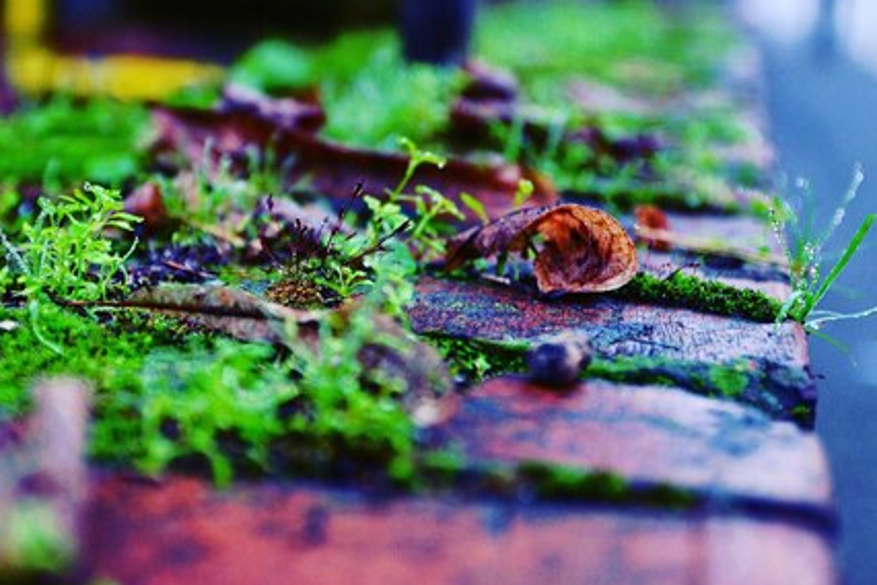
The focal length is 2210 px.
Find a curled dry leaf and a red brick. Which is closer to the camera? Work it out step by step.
Curled dry leaf: at (338, 161), depth: about 80.5 cm
Red brick: at (645, 441), depth: about 53.8 cm
Depths: 53.8 < 80.5
Closer: red brick
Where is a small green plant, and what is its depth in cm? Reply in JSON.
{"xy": [814, 254], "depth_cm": 66.6}
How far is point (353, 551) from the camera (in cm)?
48.5
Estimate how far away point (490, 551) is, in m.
0.48
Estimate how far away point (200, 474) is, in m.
0.52
